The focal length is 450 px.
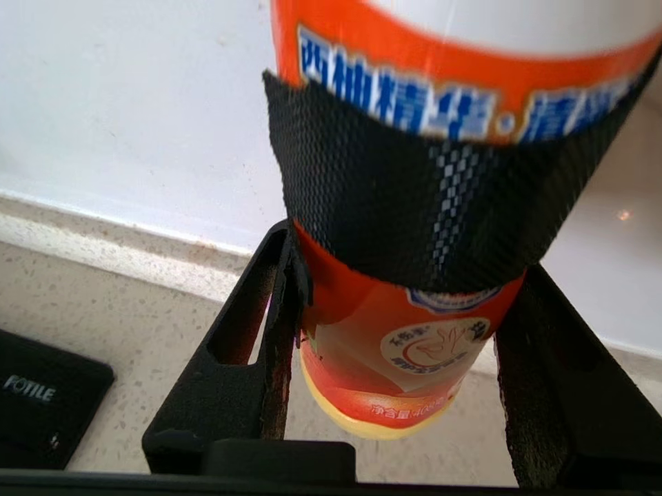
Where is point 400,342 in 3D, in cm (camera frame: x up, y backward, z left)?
(-2.0, -9.6, -1.5)

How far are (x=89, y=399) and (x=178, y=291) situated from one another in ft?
0.250

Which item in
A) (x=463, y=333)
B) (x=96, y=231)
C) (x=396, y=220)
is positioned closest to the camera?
(x=396, y=220)

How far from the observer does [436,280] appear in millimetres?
78

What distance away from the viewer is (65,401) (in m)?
0.247

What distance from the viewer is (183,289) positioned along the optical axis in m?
0.280

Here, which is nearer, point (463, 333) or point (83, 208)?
point (463, 333)

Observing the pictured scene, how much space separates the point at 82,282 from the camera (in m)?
0.299

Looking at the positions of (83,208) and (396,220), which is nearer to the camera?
(396,220)

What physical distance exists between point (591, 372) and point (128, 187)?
225mm

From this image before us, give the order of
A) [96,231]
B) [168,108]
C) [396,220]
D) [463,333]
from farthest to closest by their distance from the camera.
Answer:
[96,231]
[168,108]
[463,333]
[396,220]

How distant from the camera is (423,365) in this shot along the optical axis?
0.336 feet

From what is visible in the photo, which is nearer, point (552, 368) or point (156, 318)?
point (552, 368)

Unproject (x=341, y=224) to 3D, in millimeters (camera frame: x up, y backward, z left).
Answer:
(4, -78, -2)

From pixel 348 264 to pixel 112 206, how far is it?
0.212 m

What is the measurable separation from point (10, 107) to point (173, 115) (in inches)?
3.60

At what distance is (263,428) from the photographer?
3.11 inches

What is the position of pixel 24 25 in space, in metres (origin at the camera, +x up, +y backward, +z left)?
(0.087, -0.180, 0.119)

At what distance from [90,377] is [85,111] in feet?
0.471

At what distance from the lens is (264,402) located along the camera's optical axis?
82 mm

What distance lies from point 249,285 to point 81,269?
24.4 cm

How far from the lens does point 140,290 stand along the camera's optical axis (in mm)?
290

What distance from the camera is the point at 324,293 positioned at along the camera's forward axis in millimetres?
96
